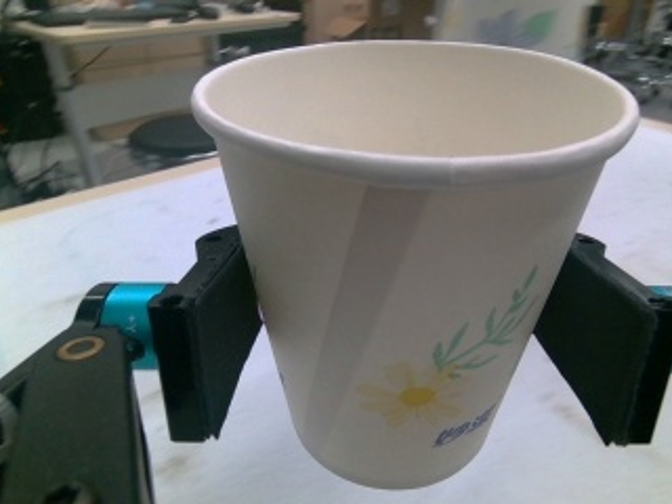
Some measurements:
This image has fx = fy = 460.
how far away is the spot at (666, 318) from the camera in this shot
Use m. 0.066 m from the camera.
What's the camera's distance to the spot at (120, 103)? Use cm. Around 170.6 cm.
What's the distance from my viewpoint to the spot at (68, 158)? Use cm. 207.8 cm, roughly.
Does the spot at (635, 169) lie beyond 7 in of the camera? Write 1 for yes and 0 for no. 1
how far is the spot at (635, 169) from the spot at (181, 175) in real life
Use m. ~0.425 m
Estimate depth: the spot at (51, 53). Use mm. Around 1486 mm.
